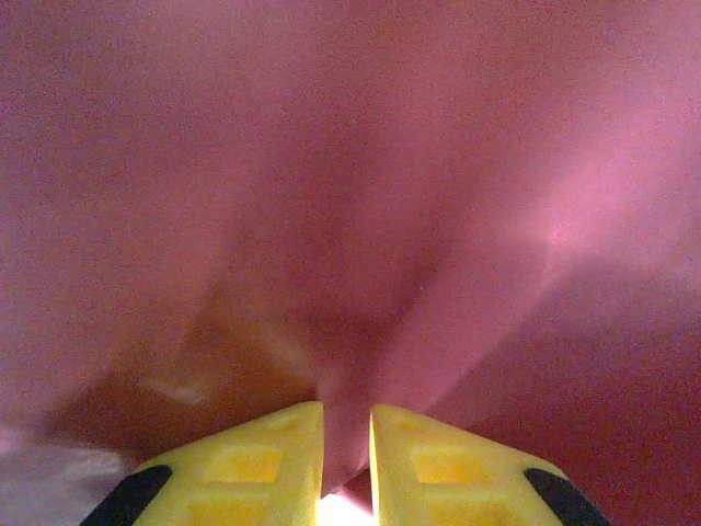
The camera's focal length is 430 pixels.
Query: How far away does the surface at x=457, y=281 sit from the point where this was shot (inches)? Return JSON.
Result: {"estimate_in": 3.7}
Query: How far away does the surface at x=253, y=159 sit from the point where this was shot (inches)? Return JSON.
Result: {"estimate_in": 2.4}
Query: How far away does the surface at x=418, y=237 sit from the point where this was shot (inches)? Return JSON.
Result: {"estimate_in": 3.3}
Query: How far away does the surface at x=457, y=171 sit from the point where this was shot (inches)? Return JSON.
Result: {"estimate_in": 3.1}
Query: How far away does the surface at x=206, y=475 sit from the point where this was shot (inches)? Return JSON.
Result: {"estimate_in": 2.6}
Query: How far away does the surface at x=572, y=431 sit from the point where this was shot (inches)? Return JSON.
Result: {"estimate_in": 4.5}
